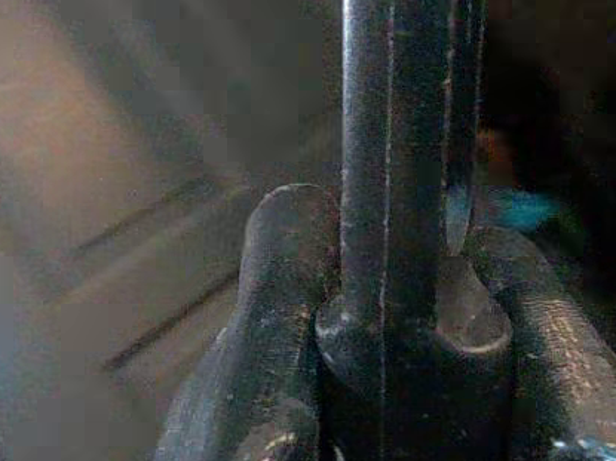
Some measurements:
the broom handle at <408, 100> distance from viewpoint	0.06 m
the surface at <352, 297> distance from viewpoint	0.06 m
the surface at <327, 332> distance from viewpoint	0.06 m
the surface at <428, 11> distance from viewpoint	0.06 m
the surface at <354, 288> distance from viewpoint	0.06 m
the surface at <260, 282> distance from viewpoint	0.07 m
